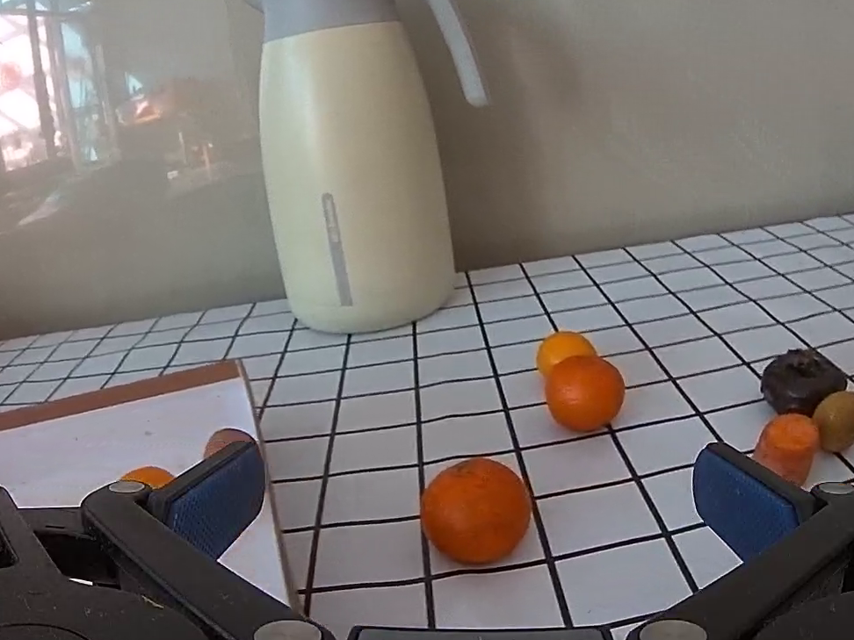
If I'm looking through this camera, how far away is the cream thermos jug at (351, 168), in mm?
434 mm.
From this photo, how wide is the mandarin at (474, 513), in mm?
42 mm.
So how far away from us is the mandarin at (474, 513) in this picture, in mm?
232 mm.
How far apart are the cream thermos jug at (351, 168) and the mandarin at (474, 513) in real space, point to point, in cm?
27.4 cm.
